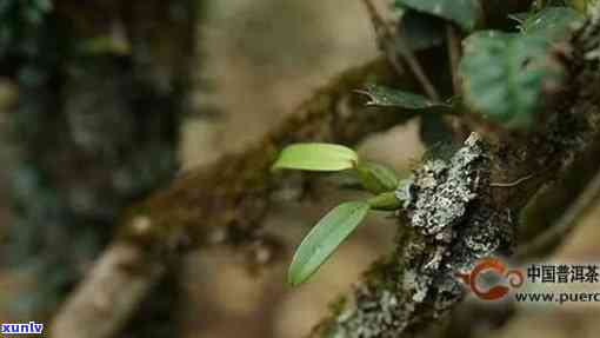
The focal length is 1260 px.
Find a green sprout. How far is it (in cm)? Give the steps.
Position in the image: (341, 212)
Opposite edges: (299, 284), (353, 151)
Size in the image = √((353 - 299)² + (284 - 151)²) = 144 px
Physical size ≈ 5.0 cm
Depth = focal length × physical size / size in the image = 1260 × 5.0 / 144 = 43.8 cm
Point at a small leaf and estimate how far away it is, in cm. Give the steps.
Position in the image: (507, 75)
Opposite edges: (465, 41), (540, 101)
Size in the image = √((540 - 465)² + (101 - 41)²) = 96 px
Physical size ≈ 2.8 cm
Depth = focal length × physical size / size in the image = 1260 × 2.8 / 96 = 36.8 cm
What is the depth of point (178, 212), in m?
0.638
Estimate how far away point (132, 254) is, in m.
0.655
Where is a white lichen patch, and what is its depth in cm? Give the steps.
Position in the image: (442, 191)
Opposite edges: (418, 226), (478, 136)
Size in the image = √((478 - 418)² + (226 - 136)²) = 108 px
Physical size ≈ 3.6 cm
Depth = focal length × physical size / size in the image = 1260 × 3.6 / 108 = 42.0 cm
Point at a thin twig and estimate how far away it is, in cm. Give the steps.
Position in the image: (454, 57)
Opposite edges: (451, 24), (458, 95)
Size in the image = √((458 - 451)² + (95 - 24)²) = 71 px
Physical size ≈ 2.9 cm
Depth = focal length × physical size / size in the image = 1260 × 2.9 / 71 = 51.5 cm
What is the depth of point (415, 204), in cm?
42.7
